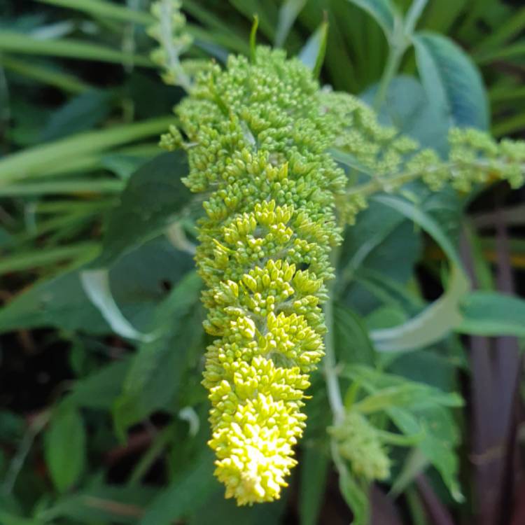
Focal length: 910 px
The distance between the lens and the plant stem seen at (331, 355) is 0.28 m.
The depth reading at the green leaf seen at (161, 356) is 0.29 m.
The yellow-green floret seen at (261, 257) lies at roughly 0.20 m from the camera.
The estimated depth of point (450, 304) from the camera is 0.30 m.
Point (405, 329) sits 0.31 m from the camera.
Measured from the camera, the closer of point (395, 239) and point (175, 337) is point (175, 337).
